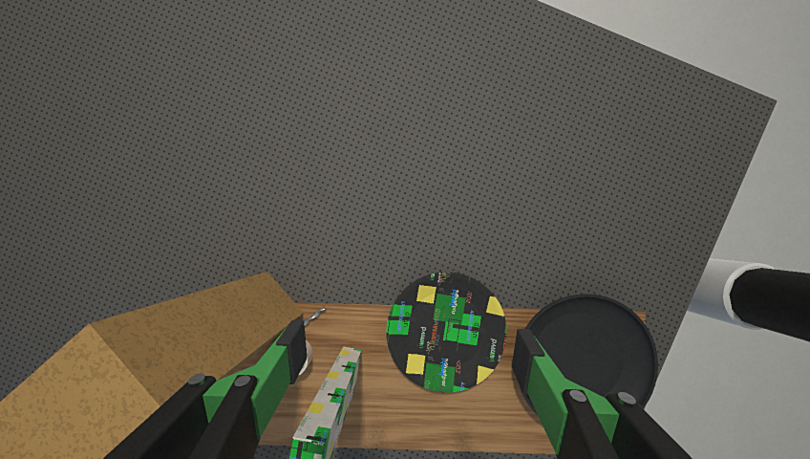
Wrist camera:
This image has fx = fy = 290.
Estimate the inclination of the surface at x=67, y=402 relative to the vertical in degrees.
90
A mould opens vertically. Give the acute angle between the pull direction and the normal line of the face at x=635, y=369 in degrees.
28
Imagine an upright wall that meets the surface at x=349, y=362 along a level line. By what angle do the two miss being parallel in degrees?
0
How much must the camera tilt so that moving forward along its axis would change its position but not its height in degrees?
89
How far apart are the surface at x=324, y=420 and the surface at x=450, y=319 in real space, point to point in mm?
209
